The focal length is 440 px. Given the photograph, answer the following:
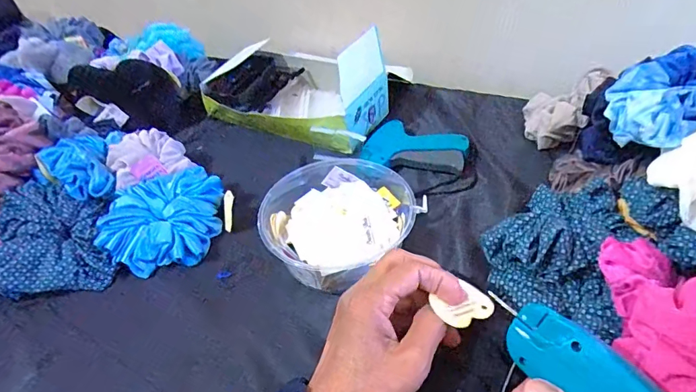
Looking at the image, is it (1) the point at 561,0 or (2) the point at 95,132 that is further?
(1) the point at 561,0

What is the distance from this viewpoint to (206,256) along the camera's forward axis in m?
0.46

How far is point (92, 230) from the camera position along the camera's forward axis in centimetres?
45.3

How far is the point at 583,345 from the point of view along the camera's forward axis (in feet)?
0.80

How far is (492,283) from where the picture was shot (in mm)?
374

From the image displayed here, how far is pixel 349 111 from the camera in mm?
530

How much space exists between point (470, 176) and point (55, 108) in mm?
593

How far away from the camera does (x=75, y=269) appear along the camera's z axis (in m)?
0.44

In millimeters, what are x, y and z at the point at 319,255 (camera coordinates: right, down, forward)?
(-26, 53, 393)

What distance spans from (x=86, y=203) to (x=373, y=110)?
35.3 centimetres

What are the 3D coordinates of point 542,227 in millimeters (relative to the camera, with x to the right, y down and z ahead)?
(172, 28, 388)

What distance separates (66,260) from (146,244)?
0.08 metres

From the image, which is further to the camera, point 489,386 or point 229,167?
point 229,167

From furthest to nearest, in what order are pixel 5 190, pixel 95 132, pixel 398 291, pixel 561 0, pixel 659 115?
pixel 561 0, pixel 95 132, pixel 5 190, pixel 659 115, pixel 398 291

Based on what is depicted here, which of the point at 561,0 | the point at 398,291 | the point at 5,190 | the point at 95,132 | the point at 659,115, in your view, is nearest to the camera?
the point at 398,291

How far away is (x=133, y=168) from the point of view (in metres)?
0.49

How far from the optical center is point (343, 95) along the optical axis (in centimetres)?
52.0

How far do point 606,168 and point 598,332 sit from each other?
18.4 centimetres

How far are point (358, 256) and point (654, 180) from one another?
0.801 feet

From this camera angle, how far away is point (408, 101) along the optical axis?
2.133 feet

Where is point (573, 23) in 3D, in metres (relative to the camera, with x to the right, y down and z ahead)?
(0.331, -0.254, 0.646)

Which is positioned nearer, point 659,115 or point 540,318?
point 540,318

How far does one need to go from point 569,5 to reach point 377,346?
60.7 centimetres
